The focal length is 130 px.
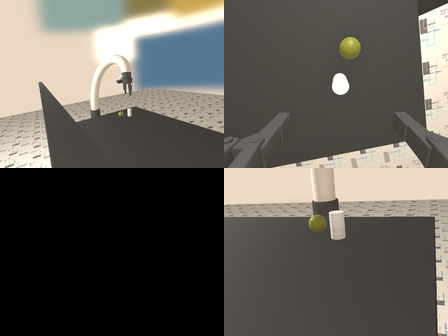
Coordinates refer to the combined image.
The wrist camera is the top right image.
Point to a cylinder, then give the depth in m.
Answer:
[340,84], 0.217 m

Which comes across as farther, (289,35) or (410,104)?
(410,104)

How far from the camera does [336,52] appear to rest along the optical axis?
25.7 centimetres

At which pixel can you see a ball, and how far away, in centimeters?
[350,48], 21.6 centimeters

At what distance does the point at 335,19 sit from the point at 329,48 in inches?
2.12

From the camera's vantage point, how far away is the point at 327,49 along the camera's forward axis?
0.836 feet

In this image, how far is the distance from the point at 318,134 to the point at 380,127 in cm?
14.9

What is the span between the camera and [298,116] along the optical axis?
11.48 inches

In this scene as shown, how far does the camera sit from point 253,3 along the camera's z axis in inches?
9.26

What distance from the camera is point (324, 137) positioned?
304 mm

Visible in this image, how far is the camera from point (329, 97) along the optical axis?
0.280 metres

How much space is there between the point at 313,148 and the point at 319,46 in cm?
24.6

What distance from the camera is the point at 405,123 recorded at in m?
0.088

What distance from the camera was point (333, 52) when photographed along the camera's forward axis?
25.6cm

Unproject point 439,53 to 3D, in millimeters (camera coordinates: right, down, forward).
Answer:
(829, -243, 1009)

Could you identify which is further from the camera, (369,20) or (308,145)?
(308,145)

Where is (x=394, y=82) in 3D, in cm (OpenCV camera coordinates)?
(12.6, -0.4, 27.1)

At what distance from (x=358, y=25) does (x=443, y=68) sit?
45.65 inches

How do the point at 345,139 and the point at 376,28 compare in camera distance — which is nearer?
the point at 376,28
